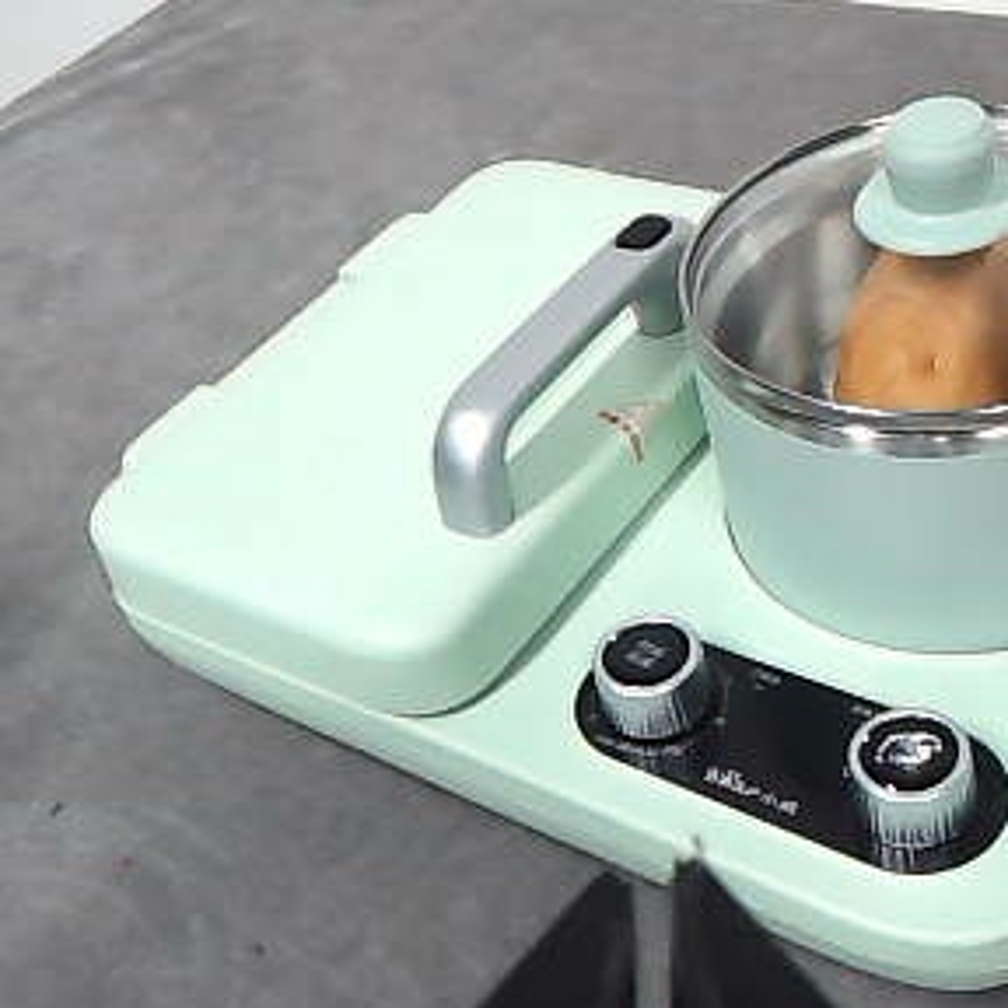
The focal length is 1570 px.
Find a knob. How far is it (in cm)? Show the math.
Location: (652, 670)
Opposite edges: (633, 621), (672, 737)
Span in pixels = sqrt((672 - 633)^2 + (737 - 621)^2) = 122 px
Physical span: about 3.7 cm
Distance = focal length * physical span / span in pixels = 1570 * 3.7 / 122 = 47.6 cm
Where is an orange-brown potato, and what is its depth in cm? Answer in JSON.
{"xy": [939, 330], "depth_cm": 44.9}
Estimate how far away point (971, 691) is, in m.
0.46
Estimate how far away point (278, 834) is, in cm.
53.5
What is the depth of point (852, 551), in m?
0.45
